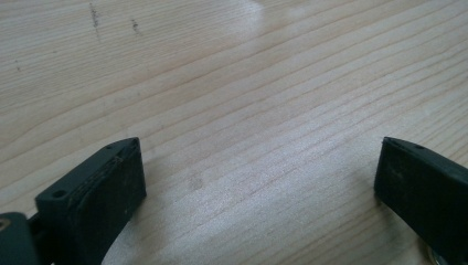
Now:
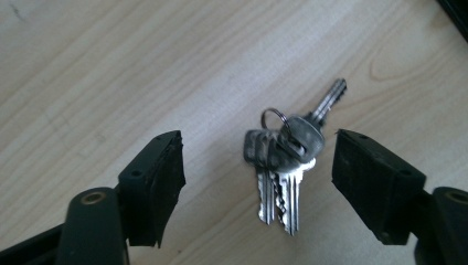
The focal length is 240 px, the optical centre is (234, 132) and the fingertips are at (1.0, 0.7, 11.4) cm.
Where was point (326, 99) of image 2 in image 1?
out of view
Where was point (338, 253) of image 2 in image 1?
out of view
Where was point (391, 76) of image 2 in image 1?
out of view
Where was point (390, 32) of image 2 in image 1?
out of view
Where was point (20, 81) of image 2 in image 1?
[109, 88]
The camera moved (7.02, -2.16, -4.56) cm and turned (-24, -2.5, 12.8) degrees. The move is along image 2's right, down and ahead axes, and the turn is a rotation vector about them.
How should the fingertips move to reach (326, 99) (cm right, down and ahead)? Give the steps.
Match in image 1: out of view, so can't triangulate
Depth by eye ≈ 13.2 cm
Right of the camera = (x − centre x) × depth ÷ focal length = (326 − 234) × 13.2 ÷ 240 = 5.1 cm
Down from the camera = (y − centre y) × depth ÷ focal length = (99 − 132) × 13.2 ÷ 240 = -1.8 cm
Offset = (right, down, depth) − fingertips = (5.1, -1.8, 13.2) − (1.0, 0.7, 11.4) = (4.1, -2.5, 1.8) cm
Between the fingers? no
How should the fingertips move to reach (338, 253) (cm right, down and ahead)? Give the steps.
Match in image 1: out of view, so can't triangulate
Depth by eye ≈ 12.7 cm
Right of the camera = (x − centre x) × depth ÷ focal length = (338 − 234) × 12.7 ÷ 240 = 5.5 cm
Down from the camera = (y − centre y) × depth ÷ focal length = (253 − 132) × 12.7 ÷ 240 = 6.4 cm
Offset = (right, down, depth) − fingertips = (5.5, 6.4, 12.7) − (1.0, 0.7, 11.4) = (4.5, 5.7, 1.3) cm
Between the fingers? no
